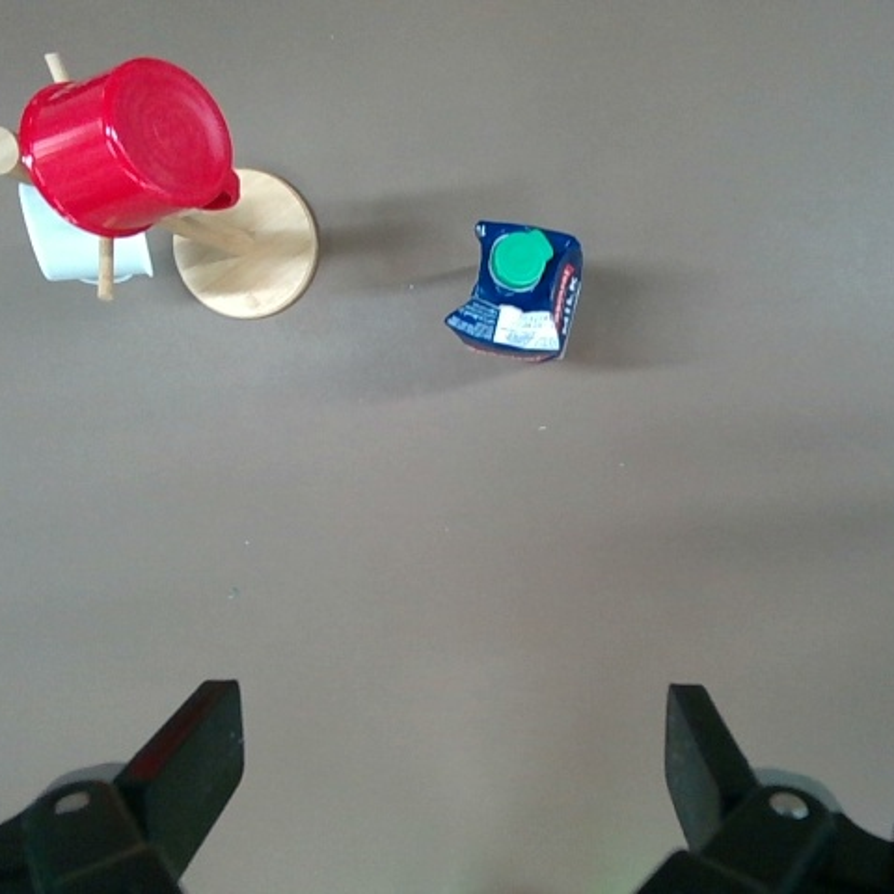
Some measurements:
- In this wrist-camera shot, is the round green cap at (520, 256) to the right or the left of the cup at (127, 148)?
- Right.
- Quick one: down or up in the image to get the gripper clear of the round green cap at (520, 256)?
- Down.
